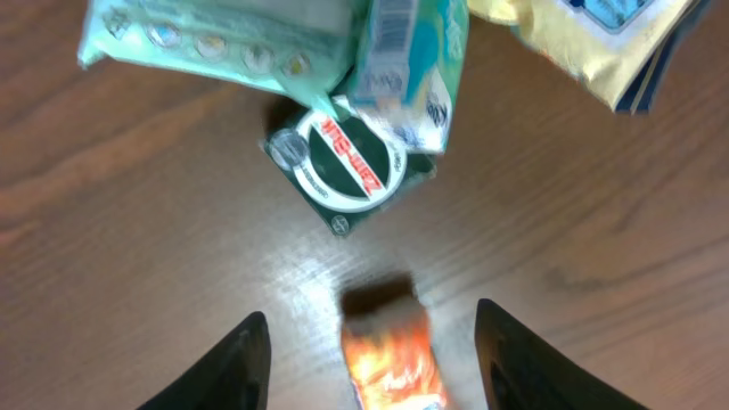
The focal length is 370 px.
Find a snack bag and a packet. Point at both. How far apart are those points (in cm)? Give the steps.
Snack bag: pixel (385, 337), depth ≈ 22.2 cm
Packet: pixel (411, 55), depth ≈ 13.0 cm
Offset across the image ≈ 13.3 cm
Depth offset = 22.2 − 13.0 = 9.2 cm
Straight-line distance = √(offset across the image² + depth offset²) = √(13.3² + 9.2²) = 16.2 cm
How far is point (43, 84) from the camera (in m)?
0.177
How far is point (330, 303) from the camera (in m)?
0.230
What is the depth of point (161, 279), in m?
0.213
